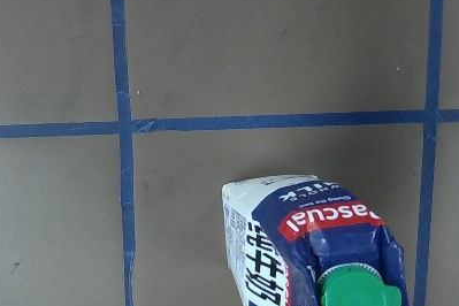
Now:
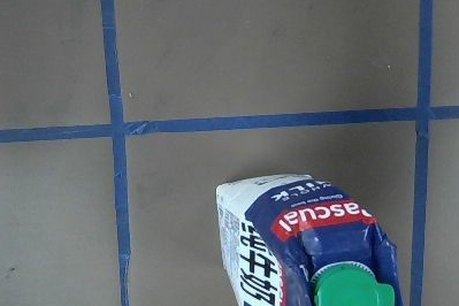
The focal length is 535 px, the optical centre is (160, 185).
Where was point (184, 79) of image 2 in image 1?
[192, 78]
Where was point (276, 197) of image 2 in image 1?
[284, 197]
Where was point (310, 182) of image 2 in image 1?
[317, 183]
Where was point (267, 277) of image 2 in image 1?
[273, 277]
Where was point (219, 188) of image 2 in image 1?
[225, 187]
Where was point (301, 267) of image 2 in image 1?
[309, 268]
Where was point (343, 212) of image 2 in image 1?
[351, 213]
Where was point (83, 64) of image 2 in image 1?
[91, 61]
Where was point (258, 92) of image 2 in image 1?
[266, 92]
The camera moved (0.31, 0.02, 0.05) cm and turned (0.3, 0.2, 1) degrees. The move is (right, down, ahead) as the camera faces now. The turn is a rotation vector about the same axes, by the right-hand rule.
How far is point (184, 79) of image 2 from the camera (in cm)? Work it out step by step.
Same point in image 1: (192, 78)
Lens distortion: small
With the camera's turn undone = (192, 78) rotated by (-0.3, -0.2, -1) degrees = (188, 80)
Shift in x = 188 - 184 = 4 px, too small to triangulate
Depth by eye: about 41.0 cm
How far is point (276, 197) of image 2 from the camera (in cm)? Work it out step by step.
Same point in image 1: (284, 197)
Lens distortion: small
With the camera's turn undone = (284, 197) rotated by (-0.3, -0.2, -1) degrees = (282, 198)
Shift in x = 282 - 276 = 6 px, too small to triangulate
Depth by eye: about 29.6 cm
